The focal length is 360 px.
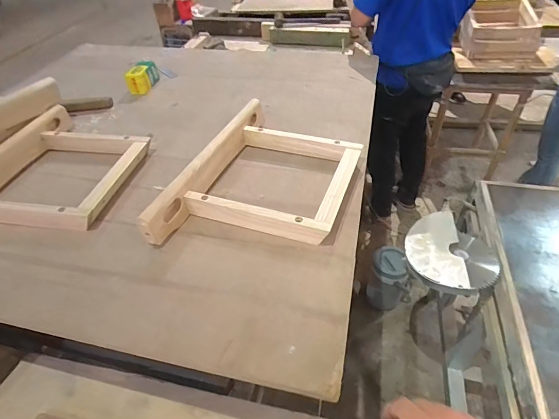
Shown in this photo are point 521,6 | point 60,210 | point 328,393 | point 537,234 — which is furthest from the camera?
point 521,6

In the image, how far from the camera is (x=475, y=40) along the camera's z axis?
1.857m

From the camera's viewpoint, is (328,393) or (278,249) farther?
(278,249)

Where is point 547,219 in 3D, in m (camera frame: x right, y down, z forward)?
(0.820, 0.029, 1.107)

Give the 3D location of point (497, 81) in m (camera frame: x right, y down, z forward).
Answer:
(1.148, -0.673, 1.903)

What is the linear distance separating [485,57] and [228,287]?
184.1 cm

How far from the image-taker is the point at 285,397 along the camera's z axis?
3.001 ft

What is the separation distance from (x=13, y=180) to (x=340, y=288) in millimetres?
900

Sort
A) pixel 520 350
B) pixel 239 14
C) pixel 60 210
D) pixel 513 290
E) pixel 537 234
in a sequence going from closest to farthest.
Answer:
pixel 60 210 < pixel 520 350 < pixel 513 290 < pixel 537 234 < pixel 239 14

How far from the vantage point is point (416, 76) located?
55.77 inches

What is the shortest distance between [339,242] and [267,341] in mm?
230

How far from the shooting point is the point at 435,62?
141.1 cm

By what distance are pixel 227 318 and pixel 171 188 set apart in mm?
286

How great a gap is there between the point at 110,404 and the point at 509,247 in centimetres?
107.1

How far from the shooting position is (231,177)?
842 millimetres

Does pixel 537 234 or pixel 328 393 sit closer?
pixel 328 393

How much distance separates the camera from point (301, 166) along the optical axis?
0.937m

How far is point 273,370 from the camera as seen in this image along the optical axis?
1.603 feet

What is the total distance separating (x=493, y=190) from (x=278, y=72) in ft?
2.704

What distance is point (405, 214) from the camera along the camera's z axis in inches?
88.00

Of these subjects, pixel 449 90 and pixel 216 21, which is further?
pixel 216 21

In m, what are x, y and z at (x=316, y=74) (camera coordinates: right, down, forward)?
(0.128, -0.464, 1.240)

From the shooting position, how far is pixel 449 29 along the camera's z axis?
1383 millimetres
